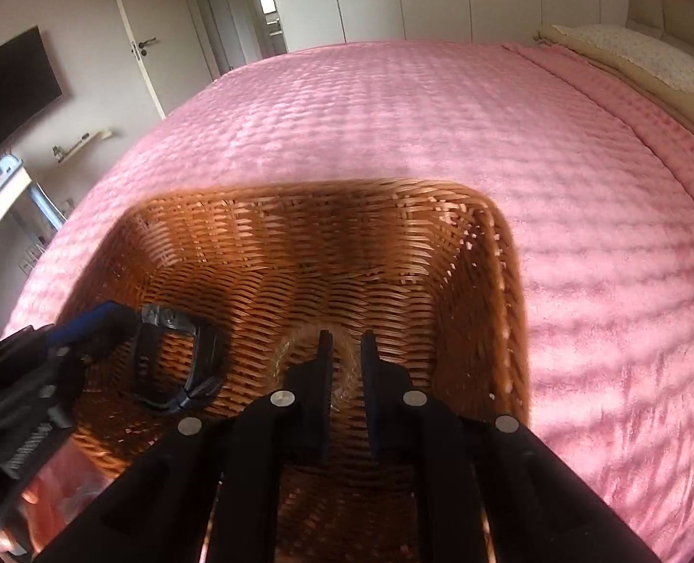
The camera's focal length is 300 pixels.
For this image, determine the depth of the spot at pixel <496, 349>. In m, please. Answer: About 0.101 m.
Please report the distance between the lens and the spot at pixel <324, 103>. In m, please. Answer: Somewhere near 0.425 m.
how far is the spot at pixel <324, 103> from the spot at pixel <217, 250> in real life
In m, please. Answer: Just about 0.343 m.
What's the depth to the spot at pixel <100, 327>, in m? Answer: It's about 0.106 m away.
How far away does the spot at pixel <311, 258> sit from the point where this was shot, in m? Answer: Close to 0.201 m.
